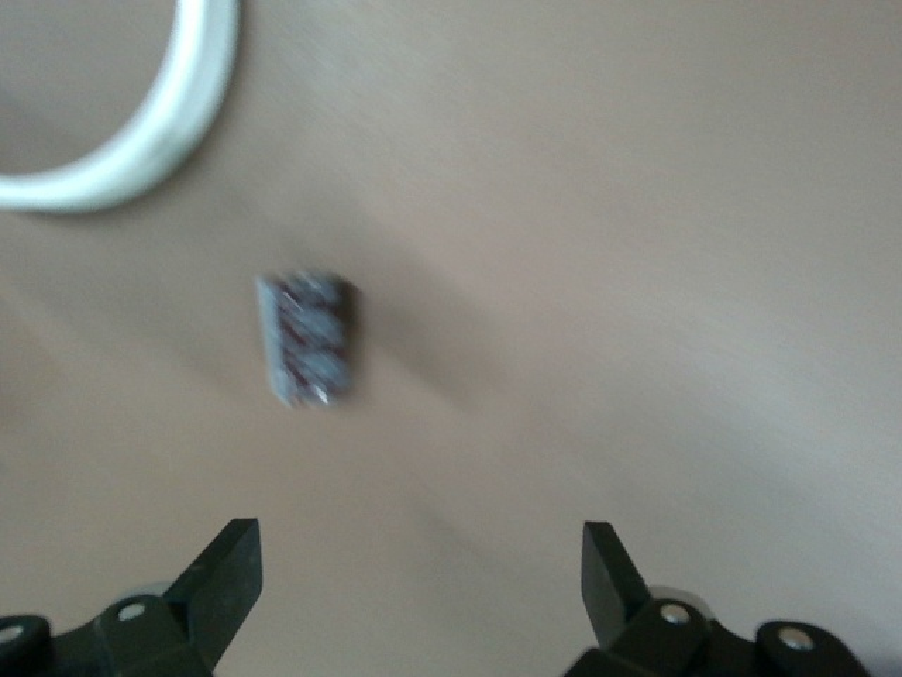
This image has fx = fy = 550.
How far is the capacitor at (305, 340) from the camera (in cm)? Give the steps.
Actual size: about 5.3 cm
Edges: (305, 272), (305, 404)
Size in pixels = 404 - 272 = 132 px
Depth = focal length * actual size / size in pixels = 550 * 5.3 / 132 = 22.1 cm
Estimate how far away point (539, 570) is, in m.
0.251
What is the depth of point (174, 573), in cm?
26.3
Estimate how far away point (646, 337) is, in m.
0.225
